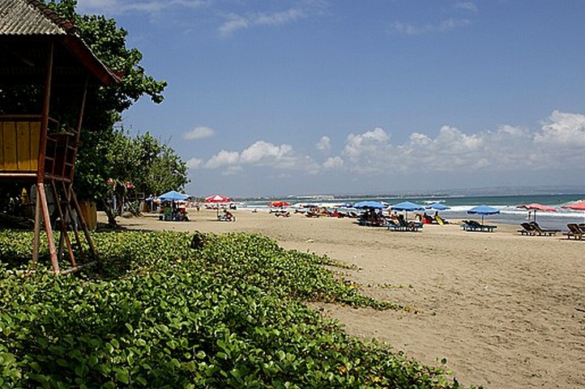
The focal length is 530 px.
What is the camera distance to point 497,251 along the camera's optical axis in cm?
2234

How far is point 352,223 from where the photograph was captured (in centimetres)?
4284

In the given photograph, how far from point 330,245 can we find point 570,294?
11.4 m

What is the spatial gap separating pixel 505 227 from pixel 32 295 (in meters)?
44.0

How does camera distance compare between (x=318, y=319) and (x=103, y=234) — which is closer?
(x=318, y=319)

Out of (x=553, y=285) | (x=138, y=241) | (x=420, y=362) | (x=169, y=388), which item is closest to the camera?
(x=169, y=388)

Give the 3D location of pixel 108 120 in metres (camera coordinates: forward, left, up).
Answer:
(21.65, 7.69, 3.11)

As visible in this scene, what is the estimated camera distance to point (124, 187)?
42.9 meters

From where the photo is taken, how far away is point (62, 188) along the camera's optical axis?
10.4 metres

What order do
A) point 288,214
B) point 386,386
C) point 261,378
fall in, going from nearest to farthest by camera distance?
point 261,378 → point 386,386 → point 288,214

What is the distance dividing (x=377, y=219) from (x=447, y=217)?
31081 mm

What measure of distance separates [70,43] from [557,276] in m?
13.6

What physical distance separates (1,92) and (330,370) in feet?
59.3

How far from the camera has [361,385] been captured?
4975 millimetres

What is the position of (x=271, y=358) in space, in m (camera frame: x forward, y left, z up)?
(4.83, 0.20, -1.51)

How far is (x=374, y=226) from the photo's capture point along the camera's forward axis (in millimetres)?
38861

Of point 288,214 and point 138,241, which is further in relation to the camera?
point 288,214

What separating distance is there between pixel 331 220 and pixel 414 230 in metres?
13.7

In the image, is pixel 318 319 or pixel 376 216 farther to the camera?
pixel 376 216

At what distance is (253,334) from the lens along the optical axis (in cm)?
557

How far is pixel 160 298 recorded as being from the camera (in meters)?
6.31

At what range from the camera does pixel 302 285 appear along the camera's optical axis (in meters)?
10.6

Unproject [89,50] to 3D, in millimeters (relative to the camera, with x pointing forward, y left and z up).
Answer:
(9570, 3741, 2657)
